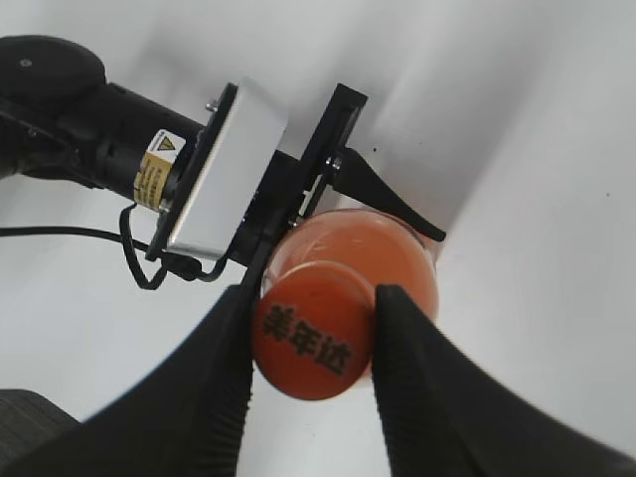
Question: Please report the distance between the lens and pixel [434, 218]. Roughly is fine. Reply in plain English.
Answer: It's roughly 379mm from the lens.

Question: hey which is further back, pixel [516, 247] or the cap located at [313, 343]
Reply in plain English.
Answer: Pixel [516, 247] is the farther one.

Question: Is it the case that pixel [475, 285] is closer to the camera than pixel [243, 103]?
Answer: No.

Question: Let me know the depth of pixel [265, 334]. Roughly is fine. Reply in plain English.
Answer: The depth is 110mm.

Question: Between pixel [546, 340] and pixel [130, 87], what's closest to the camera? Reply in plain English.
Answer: Pixel [546, 340], I think.

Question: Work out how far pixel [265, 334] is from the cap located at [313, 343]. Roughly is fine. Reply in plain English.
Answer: Around 11mm, point to point.

